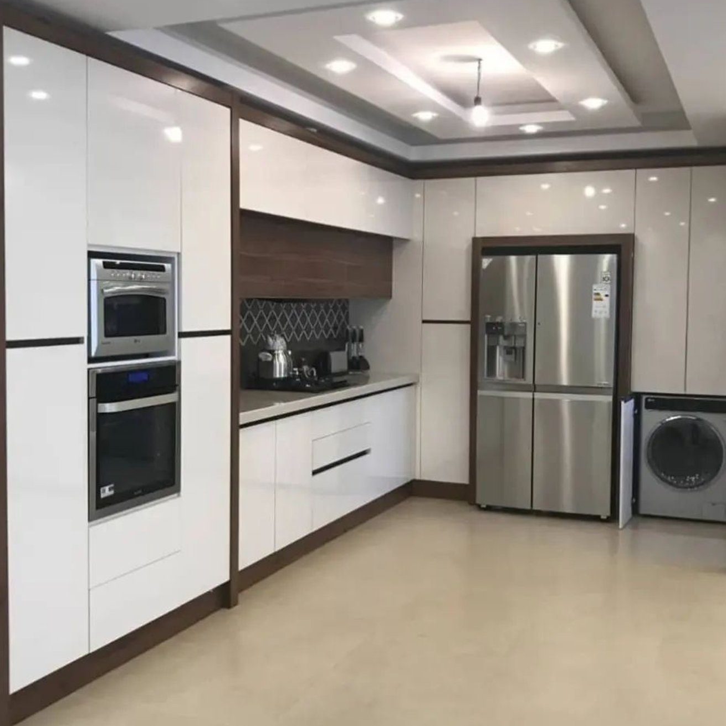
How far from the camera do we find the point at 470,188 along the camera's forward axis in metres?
6.25

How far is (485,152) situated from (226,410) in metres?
2.95

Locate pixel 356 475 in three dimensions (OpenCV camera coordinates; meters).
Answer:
(-0.04, 0.67, 5.53)

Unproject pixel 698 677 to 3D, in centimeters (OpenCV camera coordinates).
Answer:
(126, 118, 349)

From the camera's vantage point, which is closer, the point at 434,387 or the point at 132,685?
the point at 132,685

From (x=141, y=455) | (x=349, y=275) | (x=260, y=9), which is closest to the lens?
(x=260, y=9)

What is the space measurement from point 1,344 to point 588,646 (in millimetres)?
2562

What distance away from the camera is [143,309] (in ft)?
11.4

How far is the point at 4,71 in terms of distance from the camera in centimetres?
279

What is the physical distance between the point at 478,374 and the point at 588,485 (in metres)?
1.00

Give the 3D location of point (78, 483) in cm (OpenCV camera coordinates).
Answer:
(-98, 41, 316)

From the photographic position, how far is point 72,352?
311 cm

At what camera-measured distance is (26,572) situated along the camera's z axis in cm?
296

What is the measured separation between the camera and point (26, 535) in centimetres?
295

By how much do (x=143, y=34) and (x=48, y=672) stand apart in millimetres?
2325

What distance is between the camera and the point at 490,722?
10.2ft

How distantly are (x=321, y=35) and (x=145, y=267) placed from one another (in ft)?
3.89

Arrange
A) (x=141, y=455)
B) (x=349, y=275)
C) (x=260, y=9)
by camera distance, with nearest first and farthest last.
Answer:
(x=260, y=9) < (x=141, y=455) < (x=349, y=275)

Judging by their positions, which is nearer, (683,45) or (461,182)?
(683,45)

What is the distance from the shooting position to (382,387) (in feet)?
19.2

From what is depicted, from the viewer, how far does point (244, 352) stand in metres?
5.29

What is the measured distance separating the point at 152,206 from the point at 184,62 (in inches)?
26.9

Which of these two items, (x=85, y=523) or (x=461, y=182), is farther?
(x=461, y=182)
